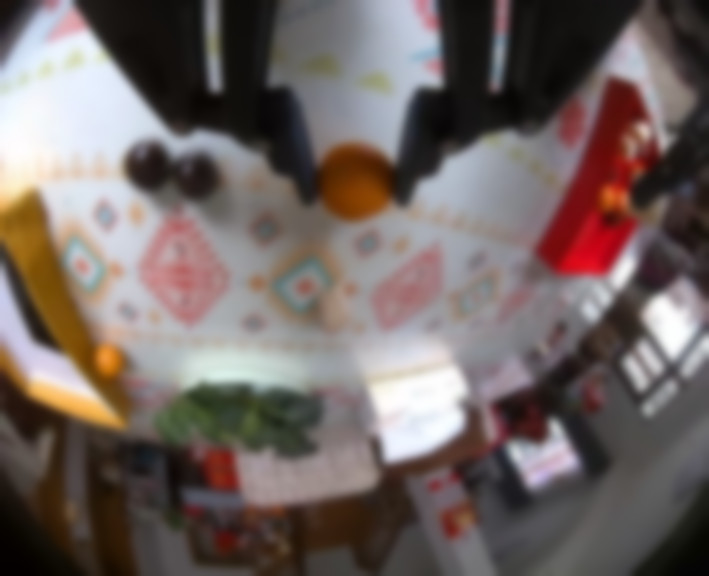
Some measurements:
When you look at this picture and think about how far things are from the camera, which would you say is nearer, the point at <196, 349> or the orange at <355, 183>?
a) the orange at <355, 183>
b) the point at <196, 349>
a) the orange at <355, 183>

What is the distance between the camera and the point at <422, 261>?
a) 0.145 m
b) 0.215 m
b) 0.215 m

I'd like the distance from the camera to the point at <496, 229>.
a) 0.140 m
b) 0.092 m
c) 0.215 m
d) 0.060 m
c) 0.215 m

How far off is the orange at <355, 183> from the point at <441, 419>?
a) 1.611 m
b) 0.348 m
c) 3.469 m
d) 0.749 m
b) 0.348 m

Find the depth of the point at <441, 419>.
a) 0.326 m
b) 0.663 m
a) 0.326 m

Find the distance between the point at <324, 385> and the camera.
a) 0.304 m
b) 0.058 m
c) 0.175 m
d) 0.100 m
a) 0.304 m

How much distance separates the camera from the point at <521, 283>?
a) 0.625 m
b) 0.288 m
b) 0.288 m

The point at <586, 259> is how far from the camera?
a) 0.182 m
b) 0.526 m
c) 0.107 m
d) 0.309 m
d) 0.309 m

